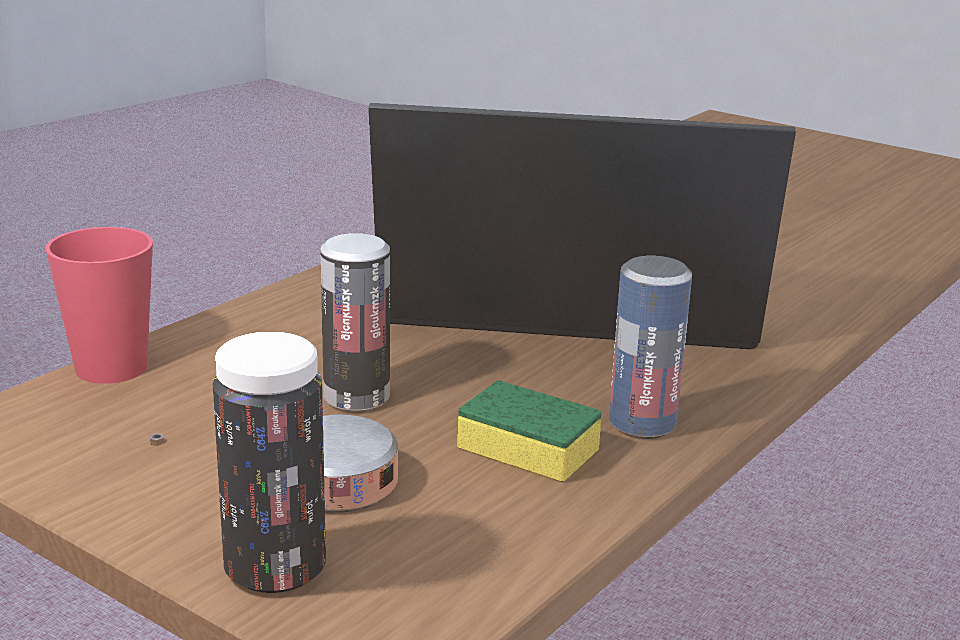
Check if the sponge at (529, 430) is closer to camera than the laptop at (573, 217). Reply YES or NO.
YES
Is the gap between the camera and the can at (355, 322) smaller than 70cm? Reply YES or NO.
NO
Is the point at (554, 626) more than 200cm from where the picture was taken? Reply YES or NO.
NO
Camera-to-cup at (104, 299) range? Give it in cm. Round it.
101cm
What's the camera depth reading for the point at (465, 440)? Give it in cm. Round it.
96cm
